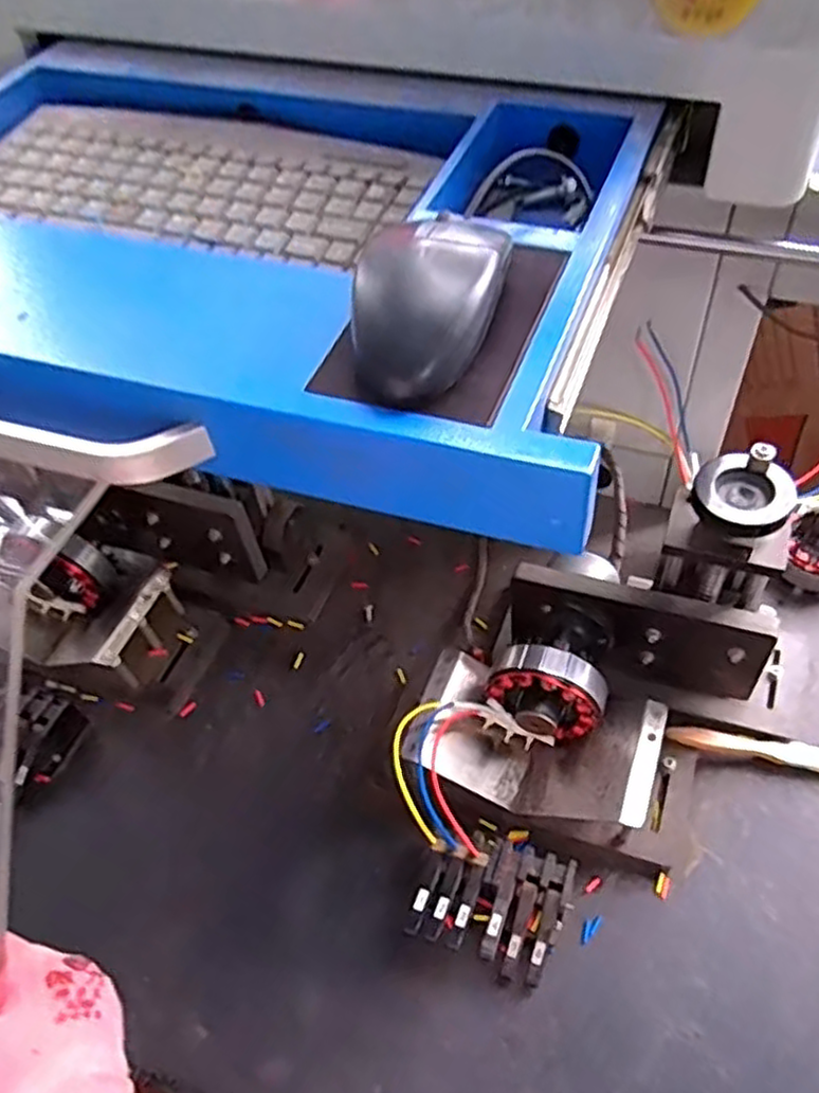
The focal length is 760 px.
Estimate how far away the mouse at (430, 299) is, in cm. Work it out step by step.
Opposite edges: (424, 217), (423, 407)
Physical size ≈ 7.9 cm
Apparent size = √((424 - 423)² + (407 - 217)²) = 190 px
Depth = focal length × physical size / apparent size = 760 × 7.9 / 190 = 31.6 cm
